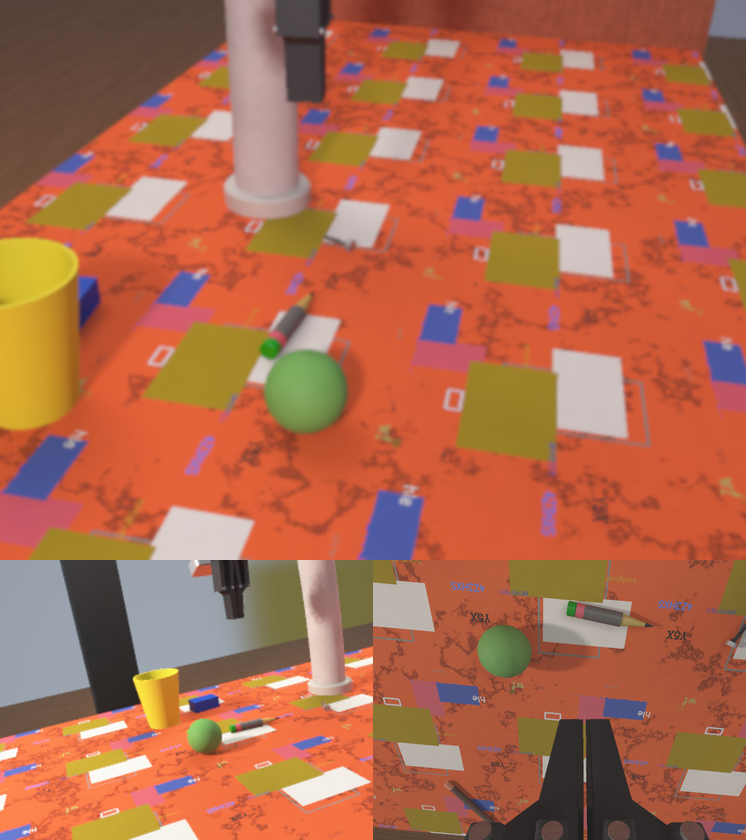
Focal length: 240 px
Question: Give me the depth of the pen at (467, 801).
1) 43 cm 2) 66 cm
Answer: 1

Question: I'm wondering how far the ball at (504, 651) is from the bolt at (739, 634).
1) 25 cm 2) 14 cm
Answer: 1

Question: Compare the marker at (602, 615) with the surface at (704, 777): which one is closer to the camera?
1) the marker at (602, 615) 2) the surface at (704, 777)
Answer: 1

Question: i need the depth for the ball at (504, 651)
1) 24 cm 2) 11 cm
Answer: 1

Question: How far from the camera would you say the bolt at (739, 634) is?
1) 99 cm 2) 49 cm 3) 25 cm
Answer: 3

Question: need distance the pen at (467, 801) to the surface at (559, 669)
1) 14 cm 2) 30 cm 3) 3 cm 4) 7 cm
Answer: 2

